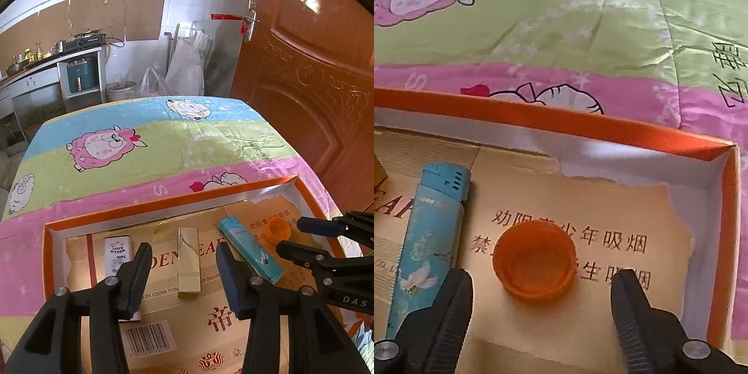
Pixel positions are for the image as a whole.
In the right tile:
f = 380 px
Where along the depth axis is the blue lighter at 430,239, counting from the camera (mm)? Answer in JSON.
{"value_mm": 141}

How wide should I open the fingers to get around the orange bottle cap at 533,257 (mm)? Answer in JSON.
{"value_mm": 31}

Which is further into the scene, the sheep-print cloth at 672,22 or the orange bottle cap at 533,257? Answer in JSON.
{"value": "sheep-print cloth"}

